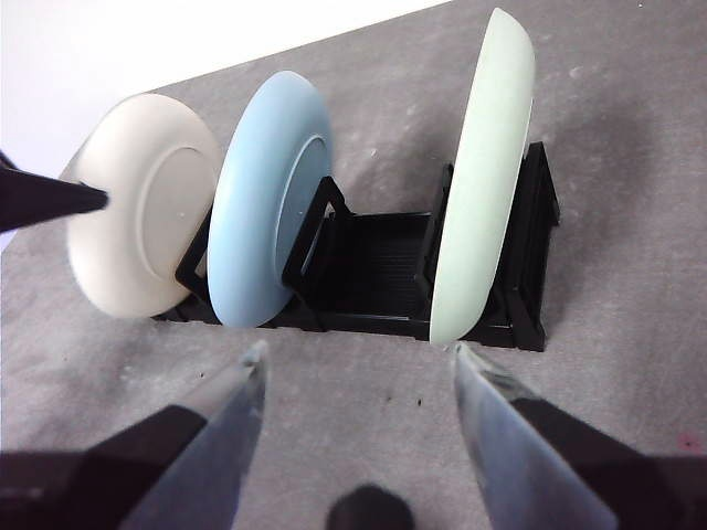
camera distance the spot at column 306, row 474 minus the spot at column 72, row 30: -48 centimetres
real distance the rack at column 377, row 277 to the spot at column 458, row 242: 21 centimetres
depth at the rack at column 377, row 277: 43 centimetres
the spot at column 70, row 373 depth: 55 centimetres
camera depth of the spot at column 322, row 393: 39 centimetres
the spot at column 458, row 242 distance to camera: 23 centimetres
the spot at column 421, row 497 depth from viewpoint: 32 centimetres
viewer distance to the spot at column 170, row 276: 44 centimetres
